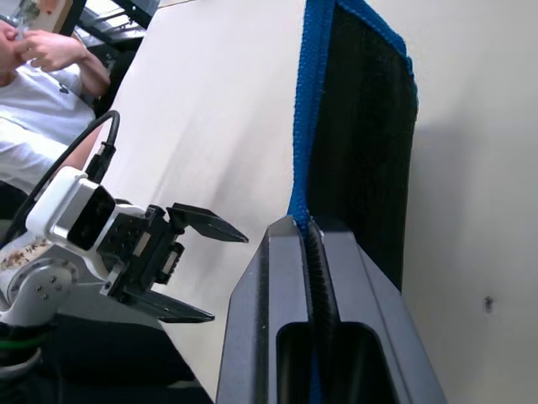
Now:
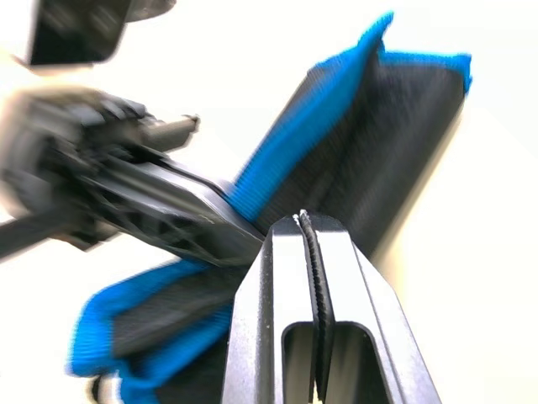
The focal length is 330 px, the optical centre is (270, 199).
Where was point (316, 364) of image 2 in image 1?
on the gripper
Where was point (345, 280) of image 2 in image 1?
on the gripper
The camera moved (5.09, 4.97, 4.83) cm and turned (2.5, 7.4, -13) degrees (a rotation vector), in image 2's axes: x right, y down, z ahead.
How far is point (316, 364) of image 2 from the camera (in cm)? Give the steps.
In image 1: it moves with the camera, so can't triangulate
Depth ≈ 6.2 cm
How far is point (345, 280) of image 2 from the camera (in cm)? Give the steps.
In image 1: it moves with the camera, so can't triangulate
Depth ≈ 6.5 cm
